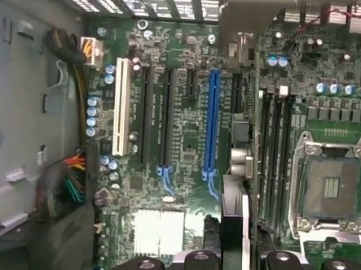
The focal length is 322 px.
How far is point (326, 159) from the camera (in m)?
0.297
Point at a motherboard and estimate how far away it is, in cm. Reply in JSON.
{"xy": [181, 144], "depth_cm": 29.7}
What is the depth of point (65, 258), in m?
0.229
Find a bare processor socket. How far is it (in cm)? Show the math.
Location: (333, 190)
Endpoints: (328, 229), (334, 142)
Apparent size = sqrt((334 - 328)**2 + (229 - 142)**2) = 87 px
Physical size ~ 8.2 cm
Depth = focal length * physical size / apparent size = 322 * 8.2 / 87 = 30.3 cm
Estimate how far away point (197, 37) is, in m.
0.292
